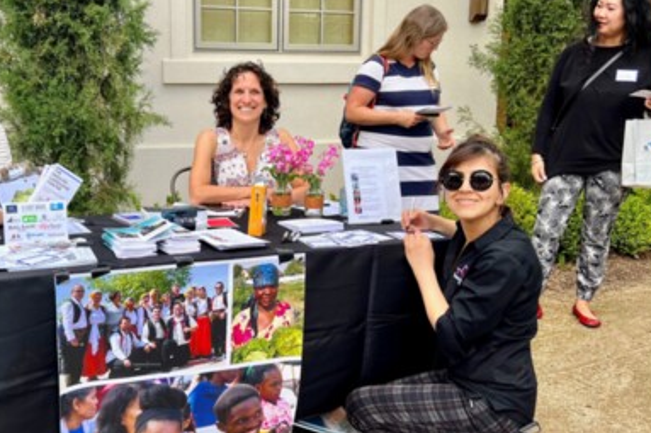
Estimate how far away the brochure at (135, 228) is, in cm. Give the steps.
Opposite edges: (106, 240), (173, 222)
Actual size: about 22.5 cm
Apparent size = sqrt((173 - 106)^2 + (240 - 222)^2) = 69 px
Focal length: about 680 px
Distance = focal length * actual size / apparent size = 680 * 22.5 / 69 = 221.7 cm
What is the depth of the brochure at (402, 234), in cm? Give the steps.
Opposite edges: (387, 235), (443, 235)
Actual size: about 20.7 cm
Apparent size = 443 - 387 = 56 px
Distance = focal length * actual size / apparent size = 680 * 20.7 / 56 = 251.4 cm
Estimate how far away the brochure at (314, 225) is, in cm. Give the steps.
Opposite edges: (281, 226), (343, 223)
Actual size: about 23.4 cm
Apparent size = sqrt((343 - 281)^2 + (226 - 223)^2) = 62 px
Distance = focal length * actual size / apparent size = 680 * 23.4 / 62 = 256.6 cm
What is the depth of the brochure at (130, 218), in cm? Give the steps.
Opposite edges: (112, 219), (149, 215)
Actual size: about 14.2 cm
Apparent size = sqrt((149 - 112)^2 + (219 - 215)^2) = 37 px
Distance = focal length * actual size / apparent size = 680 * 14.2 / 37 = 261.0 cm
